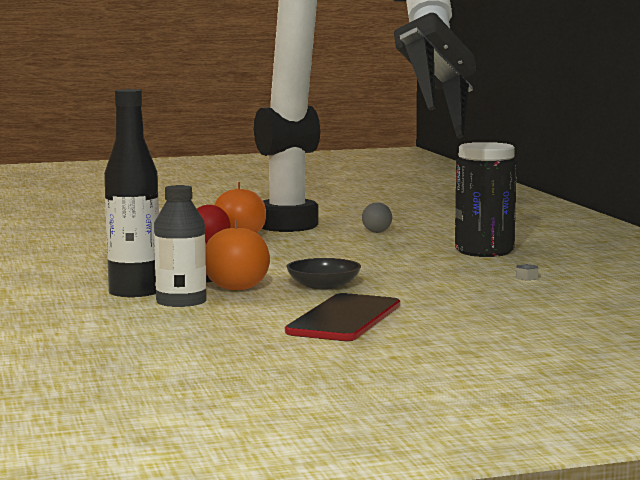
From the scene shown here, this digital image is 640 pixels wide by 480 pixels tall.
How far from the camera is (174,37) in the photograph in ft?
14.044

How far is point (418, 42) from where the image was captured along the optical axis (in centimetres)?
148.9

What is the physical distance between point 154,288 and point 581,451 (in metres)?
0.639

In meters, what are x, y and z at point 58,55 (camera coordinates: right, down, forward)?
(-0.836, -0.590, 4.235)

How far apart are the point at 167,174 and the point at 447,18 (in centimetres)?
95.3

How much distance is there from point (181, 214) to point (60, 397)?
0.345 meters

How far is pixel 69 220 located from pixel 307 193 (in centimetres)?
42.0

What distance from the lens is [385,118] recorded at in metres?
4.441

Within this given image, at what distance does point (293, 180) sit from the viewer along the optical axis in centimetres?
187.1

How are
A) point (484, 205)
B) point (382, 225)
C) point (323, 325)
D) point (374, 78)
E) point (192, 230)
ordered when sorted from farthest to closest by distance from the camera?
point (374, 78) → point (382, 225) → point (484, 205) → point (192, 230) → point (323, 325)

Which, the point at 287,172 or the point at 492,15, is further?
the point at 492,15

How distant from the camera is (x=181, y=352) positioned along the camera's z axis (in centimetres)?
128.3

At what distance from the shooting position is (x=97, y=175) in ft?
7.839

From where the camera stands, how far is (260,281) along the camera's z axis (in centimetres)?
157.4

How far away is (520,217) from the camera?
1970 millimetres

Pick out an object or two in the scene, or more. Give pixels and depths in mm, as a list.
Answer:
- bottle (130,203): 1478 mm

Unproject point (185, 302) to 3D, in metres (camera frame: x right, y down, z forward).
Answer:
(-0.148, 0.069, 1.456)
